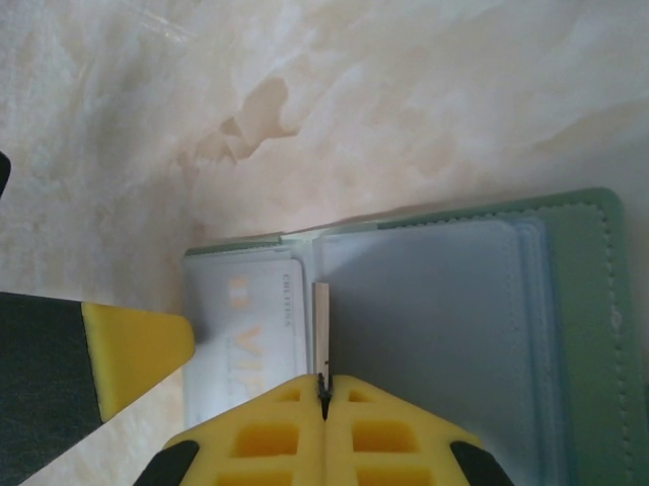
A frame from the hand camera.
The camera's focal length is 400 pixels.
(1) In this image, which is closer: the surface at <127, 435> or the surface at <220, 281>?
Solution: surface at <220, 281>
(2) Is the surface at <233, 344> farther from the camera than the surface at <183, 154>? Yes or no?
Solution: no
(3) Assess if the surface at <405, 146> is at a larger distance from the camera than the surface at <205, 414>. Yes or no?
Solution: no
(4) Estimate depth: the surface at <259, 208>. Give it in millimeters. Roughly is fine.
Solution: 156
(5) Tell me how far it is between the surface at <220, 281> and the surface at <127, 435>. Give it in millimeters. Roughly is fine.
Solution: 129
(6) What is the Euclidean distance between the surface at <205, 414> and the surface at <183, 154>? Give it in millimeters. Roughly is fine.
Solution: 120
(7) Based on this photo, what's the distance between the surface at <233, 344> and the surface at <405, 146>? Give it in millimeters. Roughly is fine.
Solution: 98
